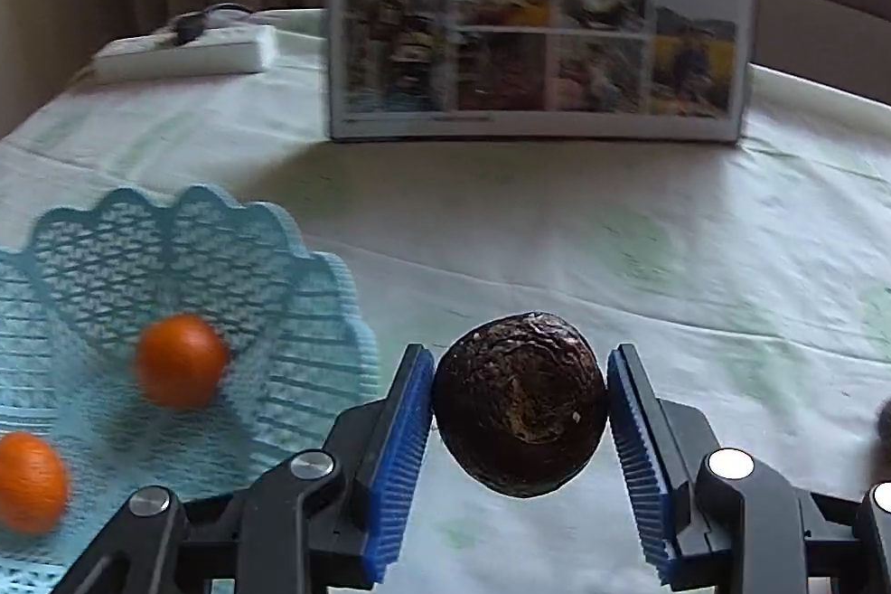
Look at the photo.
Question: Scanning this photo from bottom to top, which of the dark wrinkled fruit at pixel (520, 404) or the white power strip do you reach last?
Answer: the white power strip

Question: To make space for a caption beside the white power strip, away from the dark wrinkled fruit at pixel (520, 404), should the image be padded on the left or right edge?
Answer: left

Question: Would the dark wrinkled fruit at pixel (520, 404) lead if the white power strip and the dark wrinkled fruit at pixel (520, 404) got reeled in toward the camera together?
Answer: yes

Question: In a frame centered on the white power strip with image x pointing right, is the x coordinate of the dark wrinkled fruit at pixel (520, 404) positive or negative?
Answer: positive

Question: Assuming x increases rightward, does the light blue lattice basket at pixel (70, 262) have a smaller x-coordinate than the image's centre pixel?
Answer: yes

